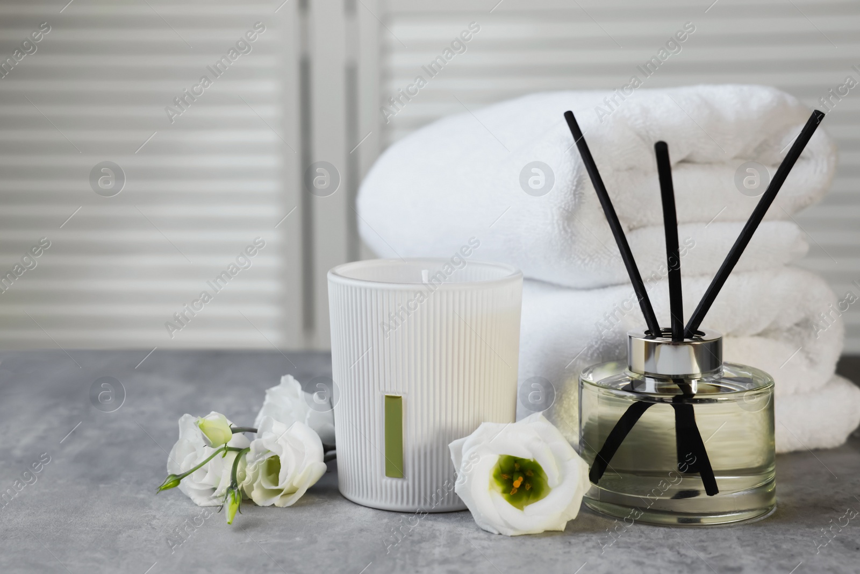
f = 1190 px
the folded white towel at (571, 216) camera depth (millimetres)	566
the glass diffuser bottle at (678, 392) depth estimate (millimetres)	516
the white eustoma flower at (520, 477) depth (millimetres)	515
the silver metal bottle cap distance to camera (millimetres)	516
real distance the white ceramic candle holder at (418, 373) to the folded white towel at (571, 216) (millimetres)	112
